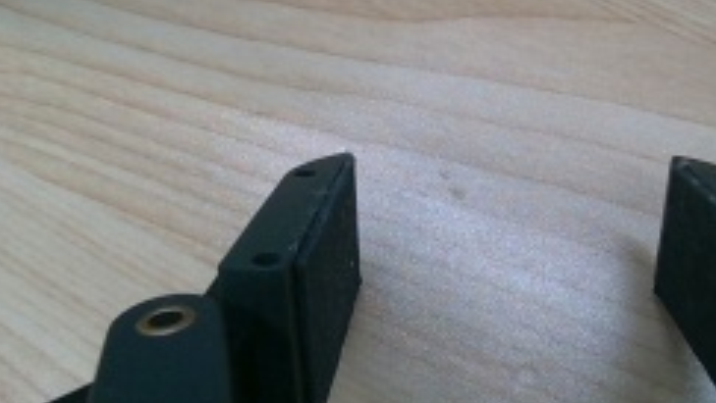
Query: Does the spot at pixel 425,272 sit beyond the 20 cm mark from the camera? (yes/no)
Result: No
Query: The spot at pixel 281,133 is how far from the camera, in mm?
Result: 127 mm
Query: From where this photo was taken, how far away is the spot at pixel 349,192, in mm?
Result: 93 mm
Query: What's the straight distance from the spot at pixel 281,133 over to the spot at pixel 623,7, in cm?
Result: 7.8 cm
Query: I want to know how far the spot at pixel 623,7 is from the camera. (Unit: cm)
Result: 13.2 cm
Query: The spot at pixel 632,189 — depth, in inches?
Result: 4.4 in
